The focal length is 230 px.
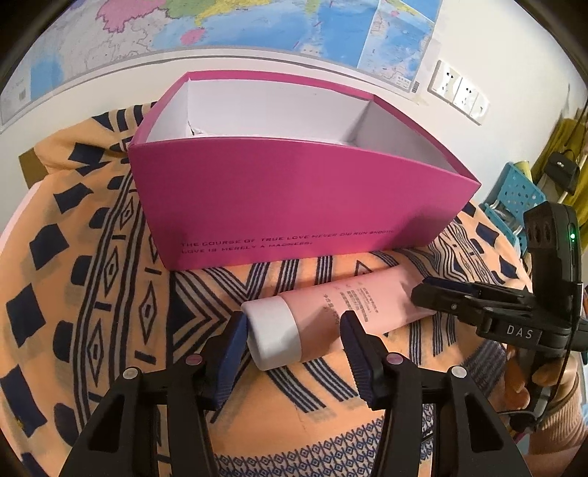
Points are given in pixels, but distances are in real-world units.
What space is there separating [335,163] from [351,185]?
22mm

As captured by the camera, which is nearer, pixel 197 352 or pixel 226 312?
pixel 197 352

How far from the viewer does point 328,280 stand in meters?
0.184

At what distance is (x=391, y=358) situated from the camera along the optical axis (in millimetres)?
75

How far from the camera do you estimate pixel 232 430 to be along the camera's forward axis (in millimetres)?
100

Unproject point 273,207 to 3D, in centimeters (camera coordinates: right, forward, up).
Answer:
(-1.2, 13.1, 3.0)

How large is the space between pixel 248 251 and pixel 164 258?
0.061 meters

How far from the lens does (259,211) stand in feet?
0.427

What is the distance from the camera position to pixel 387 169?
4.95 inches

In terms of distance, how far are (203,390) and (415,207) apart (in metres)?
0.190

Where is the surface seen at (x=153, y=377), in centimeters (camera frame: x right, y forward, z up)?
(-5.2, 6.3, -4.4)

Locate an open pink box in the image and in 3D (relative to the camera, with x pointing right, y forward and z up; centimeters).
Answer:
(301,198), at (0.4, 13.0, 3.5)

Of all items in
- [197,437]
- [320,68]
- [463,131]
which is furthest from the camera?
[463,131]

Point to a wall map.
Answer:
[257,26]

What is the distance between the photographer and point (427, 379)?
0.065 meters

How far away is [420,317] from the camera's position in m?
0.164

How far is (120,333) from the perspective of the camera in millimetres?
114

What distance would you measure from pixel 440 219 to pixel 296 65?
1.018 feet

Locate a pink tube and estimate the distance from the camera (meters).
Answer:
(330, 319), 0.128 meters

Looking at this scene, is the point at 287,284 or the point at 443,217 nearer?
the point at 287,284

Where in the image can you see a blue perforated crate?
(518, 190)
